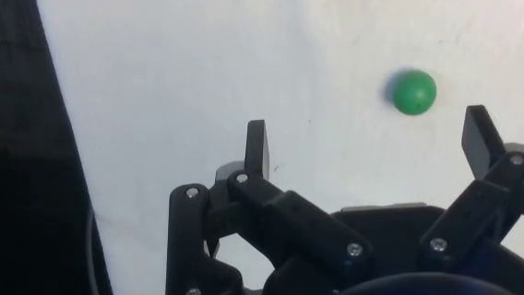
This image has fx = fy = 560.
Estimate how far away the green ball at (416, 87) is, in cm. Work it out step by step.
Real span ≈ 4.3 cm
Edge pixels: (405, 113), (424, 72)
Span in pixels = sqrt((424 - 405)^2 + (113 - 72)^2) = 45 px
Depth = focal length * real span / span in pixels = 560 * 4.3 / 45 = 53.5 cm
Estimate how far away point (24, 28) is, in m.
1.36
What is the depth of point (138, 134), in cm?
62.3
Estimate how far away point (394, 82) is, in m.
0.58
